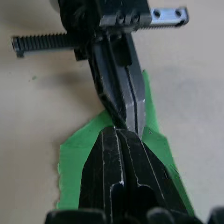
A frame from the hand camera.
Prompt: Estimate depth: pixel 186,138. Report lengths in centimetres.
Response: approx. 14.3 cm

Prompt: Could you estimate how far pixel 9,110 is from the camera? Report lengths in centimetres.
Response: approx. 12.4 cm

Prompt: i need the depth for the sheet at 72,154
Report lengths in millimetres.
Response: approx. 120 mm

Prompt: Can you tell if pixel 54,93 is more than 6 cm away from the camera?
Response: yes

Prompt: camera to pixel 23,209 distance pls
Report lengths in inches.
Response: approx. 3.9 in

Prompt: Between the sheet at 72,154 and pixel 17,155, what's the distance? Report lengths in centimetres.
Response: approx. 3.4 cm

